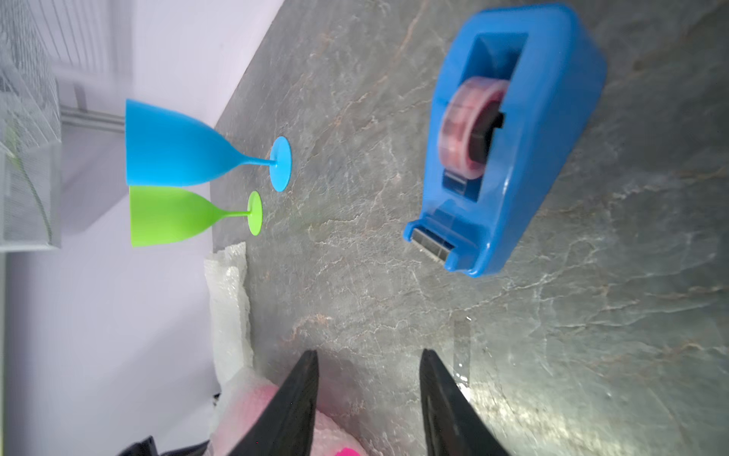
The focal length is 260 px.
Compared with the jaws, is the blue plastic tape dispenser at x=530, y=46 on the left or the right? Right
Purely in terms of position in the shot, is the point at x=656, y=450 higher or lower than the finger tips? Lower
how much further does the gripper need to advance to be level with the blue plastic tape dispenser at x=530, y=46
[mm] Approx. 51 mm
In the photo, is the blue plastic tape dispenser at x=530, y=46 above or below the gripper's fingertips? Above
